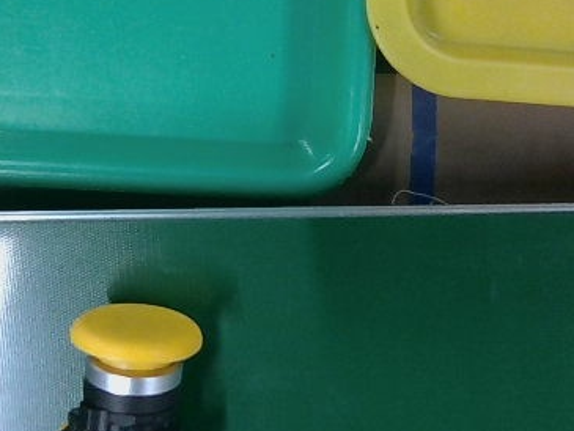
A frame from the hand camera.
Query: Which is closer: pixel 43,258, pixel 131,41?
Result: pixel 43,258
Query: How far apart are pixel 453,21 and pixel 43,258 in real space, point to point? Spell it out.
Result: eighteen centimetres
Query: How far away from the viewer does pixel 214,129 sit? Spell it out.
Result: thirty centimetres
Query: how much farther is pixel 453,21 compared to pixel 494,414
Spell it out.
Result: six centimetres
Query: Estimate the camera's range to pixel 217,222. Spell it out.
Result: twenty-three centimetres
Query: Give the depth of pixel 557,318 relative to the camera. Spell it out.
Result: twenty-four centimetres
